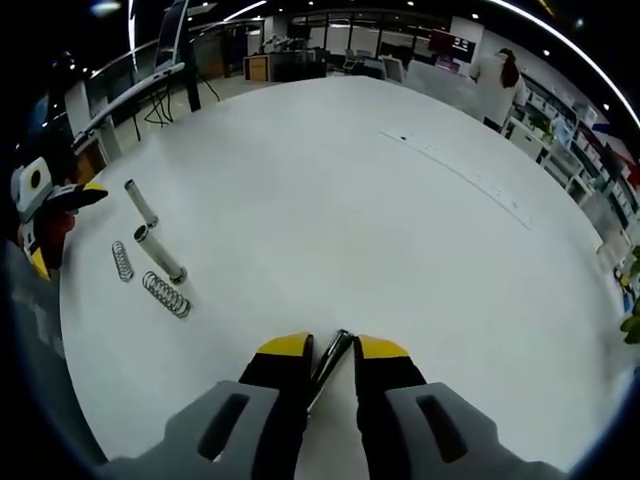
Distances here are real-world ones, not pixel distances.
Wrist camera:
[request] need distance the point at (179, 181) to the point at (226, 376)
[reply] I get 23.4 centimetres.
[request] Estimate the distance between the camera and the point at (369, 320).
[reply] About 13.5 centimetres from the camera.
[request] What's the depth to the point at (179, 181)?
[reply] It's about 21.3 centimetres away.
